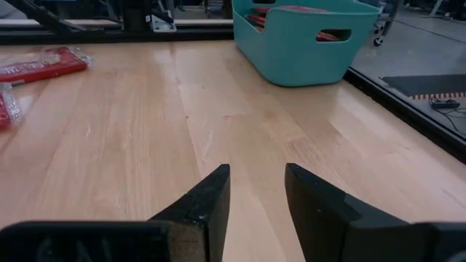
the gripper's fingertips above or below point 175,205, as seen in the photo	above
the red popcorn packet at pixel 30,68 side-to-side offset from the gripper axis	left: 320mm
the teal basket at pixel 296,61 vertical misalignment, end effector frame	up: 31mm
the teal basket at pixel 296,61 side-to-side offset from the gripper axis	right: 82mm
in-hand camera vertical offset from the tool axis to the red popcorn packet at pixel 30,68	up: 23mm
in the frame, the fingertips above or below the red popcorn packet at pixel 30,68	below
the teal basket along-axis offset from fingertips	270mm
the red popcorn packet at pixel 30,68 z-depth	351mm
